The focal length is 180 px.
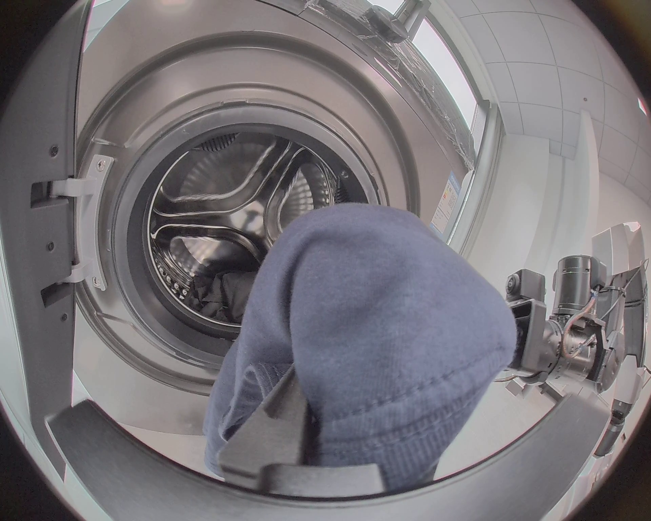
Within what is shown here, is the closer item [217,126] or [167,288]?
[217,126]

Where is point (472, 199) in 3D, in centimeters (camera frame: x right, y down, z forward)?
(159.2, -65.8, 148.7)

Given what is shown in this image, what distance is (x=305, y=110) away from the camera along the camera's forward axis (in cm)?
12.7

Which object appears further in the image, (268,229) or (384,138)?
(268,229)

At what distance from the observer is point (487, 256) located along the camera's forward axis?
5.373ft

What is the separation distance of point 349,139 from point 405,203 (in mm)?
119

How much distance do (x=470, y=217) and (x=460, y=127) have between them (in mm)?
1852

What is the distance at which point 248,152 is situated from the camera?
34.3 centimetres

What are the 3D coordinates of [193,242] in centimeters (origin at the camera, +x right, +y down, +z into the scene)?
(-32.8, -4.4, 37.5)

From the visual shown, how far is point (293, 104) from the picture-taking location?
12.1cm

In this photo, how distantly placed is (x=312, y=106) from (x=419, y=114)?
0.482ft

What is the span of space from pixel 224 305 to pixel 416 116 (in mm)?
431

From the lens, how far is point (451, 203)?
0.276 metres

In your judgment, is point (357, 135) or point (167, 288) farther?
point (167, 288)

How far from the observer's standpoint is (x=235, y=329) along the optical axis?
25.7 cm

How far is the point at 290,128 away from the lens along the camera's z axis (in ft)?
0.425

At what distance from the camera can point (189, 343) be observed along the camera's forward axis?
17.4cm

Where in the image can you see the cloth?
[380, 326]
